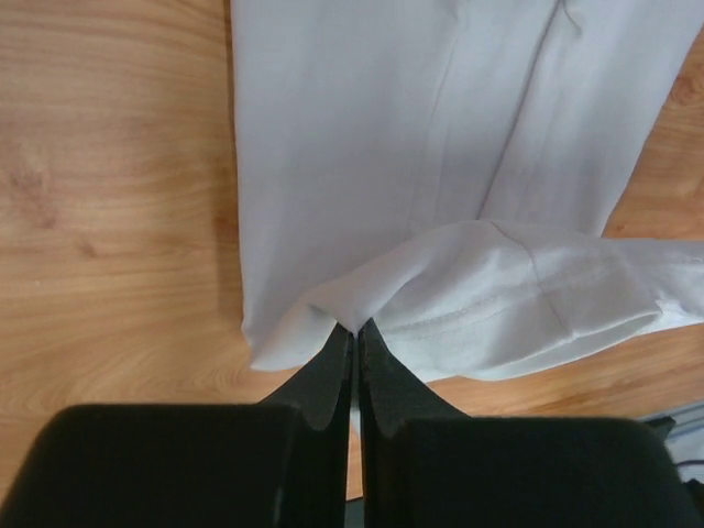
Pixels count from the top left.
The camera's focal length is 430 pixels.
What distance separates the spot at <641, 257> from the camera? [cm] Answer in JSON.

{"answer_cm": 20.7}

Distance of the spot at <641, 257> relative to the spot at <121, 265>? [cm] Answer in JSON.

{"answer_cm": 25.1}

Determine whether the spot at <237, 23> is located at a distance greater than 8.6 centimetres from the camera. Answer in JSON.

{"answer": true}

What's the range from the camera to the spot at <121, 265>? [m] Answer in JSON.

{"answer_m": 0.203}

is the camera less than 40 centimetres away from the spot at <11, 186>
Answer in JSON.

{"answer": true}

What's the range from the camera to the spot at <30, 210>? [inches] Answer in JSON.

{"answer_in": 7.0}

